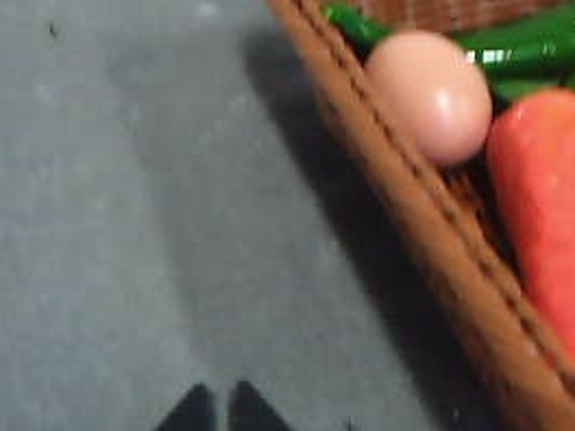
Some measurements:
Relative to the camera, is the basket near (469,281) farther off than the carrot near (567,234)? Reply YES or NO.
NO
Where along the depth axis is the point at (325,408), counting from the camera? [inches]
12.0 in
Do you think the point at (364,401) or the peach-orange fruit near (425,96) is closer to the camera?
the point at (364,401)
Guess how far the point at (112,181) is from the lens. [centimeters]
38.5 cm
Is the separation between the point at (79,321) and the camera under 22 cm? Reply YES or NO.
NO
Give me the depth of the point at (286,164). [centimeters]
40.2 cm
